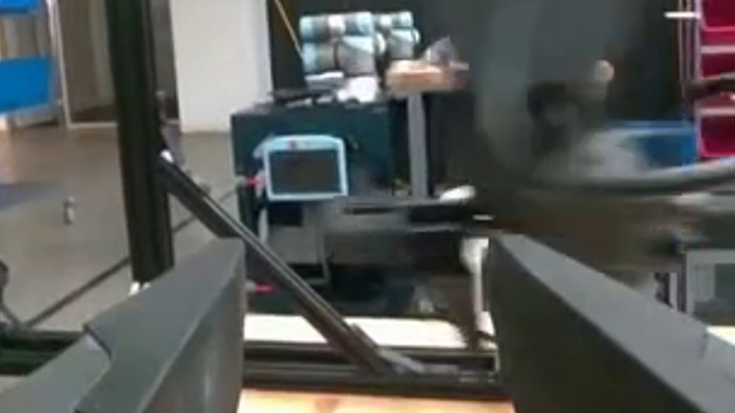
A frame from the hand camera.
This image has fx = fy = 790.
In this picture, how far from the camera is the spot at 378,42? 9 feet.
I'd like to know the distance between the spot at 499,278 and the spot at 378,42. 9 feet.
farther from camera: the spot at 731,351 or the spot at 6,71? The spot at 6,71.
Which has the lower depth value, the spot at 571,170 or the spot at 499,278? The spot at 499,278.
At what distance from the camera does the spot at 375,163 appear? 9 feet.
Is the gap between the camera and the spot at 351,189 smaller than 20 feet? True or false? True.
Between the spot at 731,351 and the spot at 375,163, how far is it? 9 feet.
